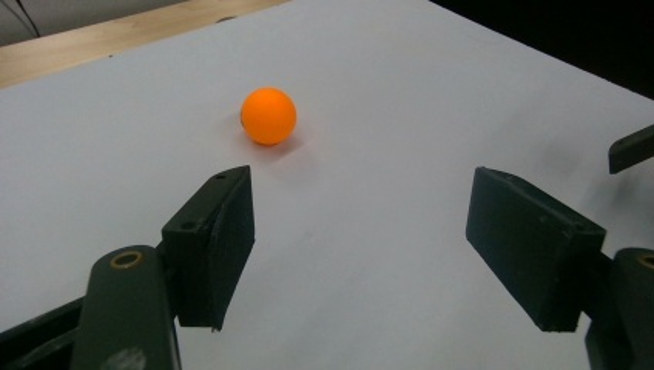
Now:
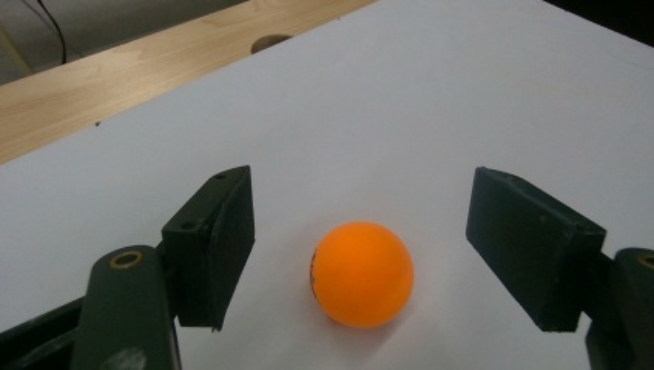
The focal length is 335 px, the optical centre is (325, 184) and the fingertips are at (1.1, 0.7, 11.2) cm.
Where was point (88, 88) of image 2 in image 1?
[96, 43]
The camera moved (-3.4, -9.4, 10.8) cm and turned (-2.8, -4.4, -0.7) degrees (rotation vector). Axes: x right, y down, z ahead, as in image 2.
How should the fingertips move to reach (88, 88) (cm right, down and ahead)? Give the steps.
In image 1: (96, 43)
Lens distortion: small
With the camera's turn undone = (96, 43) rotated by (2.8, 4.4, 0.7) degrees = (129, 28)
Disparity in y = 28 - 88 = -60 px
Pixels from centre = 28 - 184 = -156 px
Depth = (focal length * move down - pixels from centre * move ahead) / disparity = (335 * (-9.4) - (-156) * 10.8) / (-60) = (-3149 - (-1684.8)) / (-60) = -1464.2 / (-60) = 24.4 cm
Right of the camera ~ -17.4 cm
Down from the camera ~ -7.1 cm
Offset = (right, down, depth) - fingertips = (-17.4, -7.1, 24.4) - (1.1, 0.7, 11.2) = (-18.5, -7.8, 13.2) cm
Is that point where the fingertips would close? no
